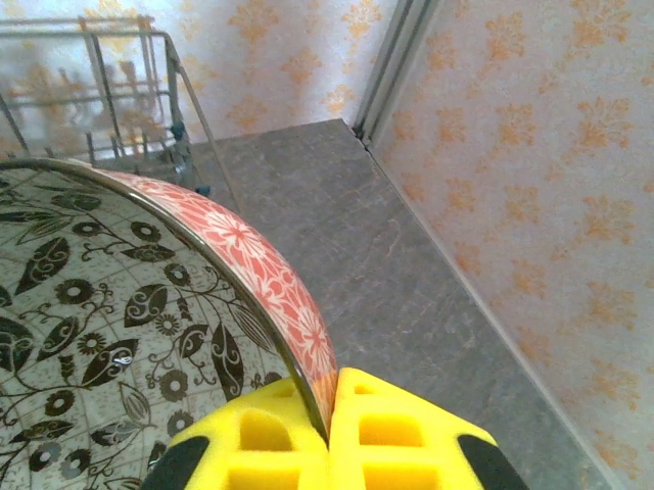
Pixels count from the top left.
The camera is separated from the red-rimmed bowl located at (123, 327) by 136 millimetres.
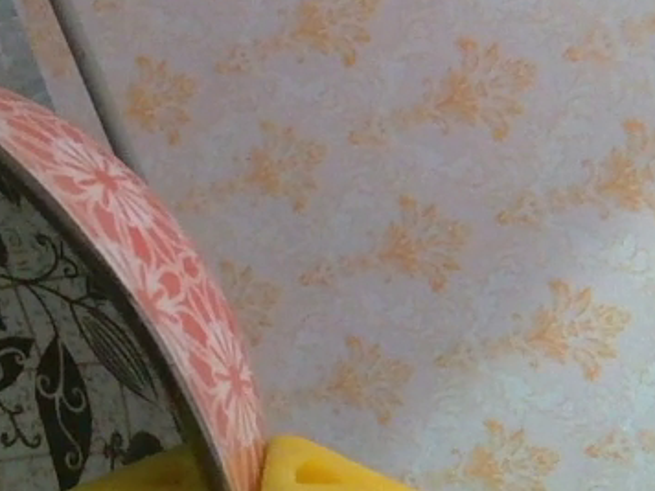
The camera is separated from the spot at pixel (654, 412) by 422 millimetres.
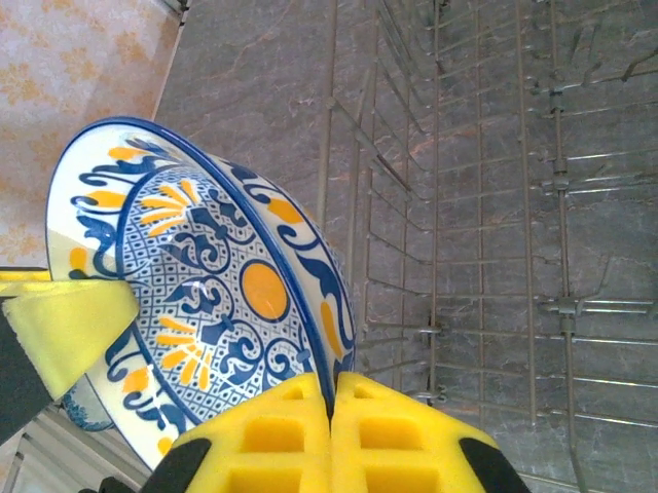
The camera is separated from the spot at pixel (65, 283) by 139 millimetres.
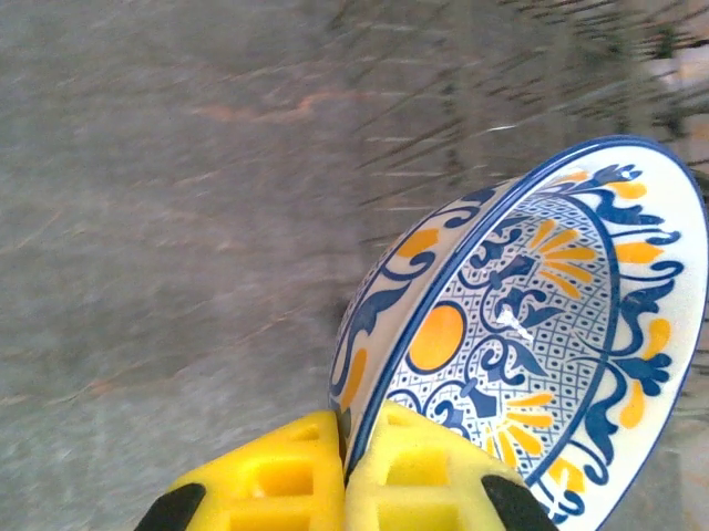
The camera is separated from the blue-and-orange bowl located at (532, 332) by 148 millimetres.
